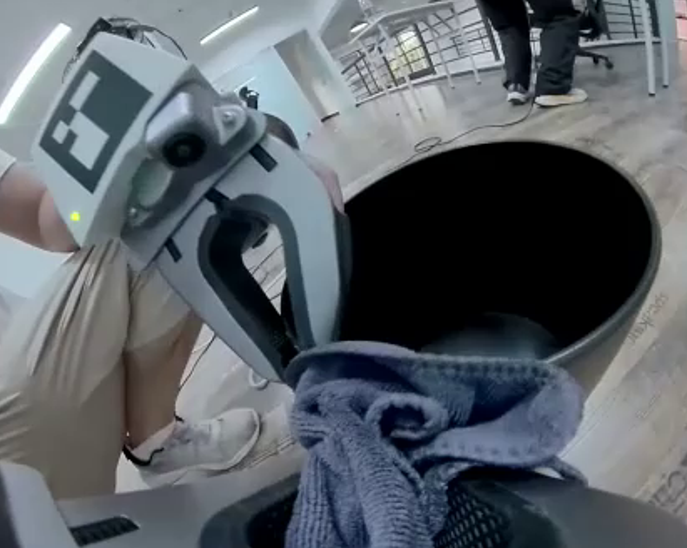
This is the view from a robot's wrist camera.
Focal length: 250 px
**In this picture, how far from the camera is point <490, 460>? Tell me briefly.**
Point <490, 460> sits 2.0 in from the camera.

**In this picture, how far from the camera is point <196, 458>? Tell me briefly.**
Point <196, 458> sits 14.7 in from the camera.

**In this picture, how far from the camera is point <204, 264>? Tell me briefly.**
Point <204, 264> sits 5.0 in from the camera.

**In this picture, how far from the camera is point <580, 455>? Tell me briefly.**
Point <580, 455> sits 5.9 in from the camera.

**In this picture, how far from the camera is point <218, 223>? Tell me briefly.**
Point <218, 223> sits 4.9 in from the camera.

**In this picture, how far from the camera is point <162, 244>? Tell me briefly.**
Point <162, 244> sits 5.0 in from the camera.

